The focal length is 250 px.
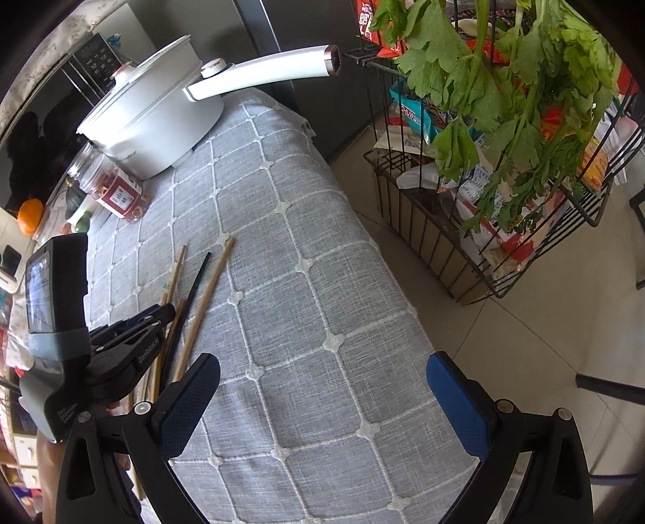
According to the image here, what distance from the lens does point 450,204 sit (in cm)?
27.5

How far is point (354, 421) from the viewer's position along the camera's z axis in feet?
0.514

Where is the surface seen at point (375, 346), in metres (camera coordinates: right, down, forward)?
(0.036, 0.045, 0.173)

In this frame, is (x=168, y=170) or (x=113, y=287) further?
(x=168, y=170)

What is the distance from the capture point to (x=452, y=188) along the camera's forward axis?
23.1 centimetres

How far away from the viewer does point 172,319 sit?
0.216 meters

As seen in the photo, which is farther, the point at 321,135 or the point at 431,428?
the point at 321,135

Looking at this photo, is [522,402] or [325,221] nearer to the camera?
[325,221]

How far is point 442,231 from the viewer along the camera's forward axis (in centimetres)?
30.8

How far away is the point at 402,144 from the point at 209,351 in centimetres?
31.2

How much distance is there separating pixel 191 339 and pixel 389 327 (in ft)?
0.589

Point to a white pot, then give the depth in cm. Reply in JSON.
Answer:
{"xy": [153, 125], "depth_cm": 22.9}

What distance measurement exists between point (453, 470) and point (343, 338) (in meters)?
0.138

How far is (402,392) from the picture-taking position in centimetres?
15.8

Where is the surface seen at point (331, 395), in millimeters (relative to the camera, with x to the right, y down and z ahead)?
(5, 81, 168)

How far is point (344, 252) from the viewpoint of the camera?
20.5 centimetres

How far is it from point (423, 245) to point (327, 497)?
1.299 ft

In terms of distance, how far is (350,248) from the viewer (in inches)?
8.12
